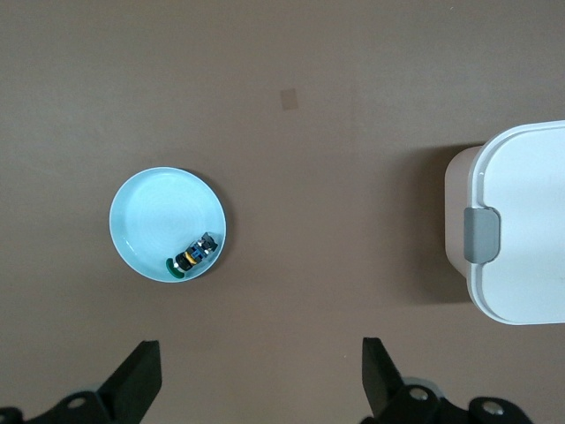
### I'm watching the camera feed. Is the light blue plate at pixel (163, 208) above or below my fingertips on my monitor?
Above.

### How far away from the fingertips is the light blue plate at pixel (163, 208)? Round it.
Approximately 0.43 m.

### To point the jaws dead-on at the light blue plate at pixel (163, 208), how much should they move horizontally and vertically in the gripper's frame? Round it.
0.18 m left and 0.04 m up.

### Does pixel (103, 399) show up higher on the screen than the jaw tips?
No.

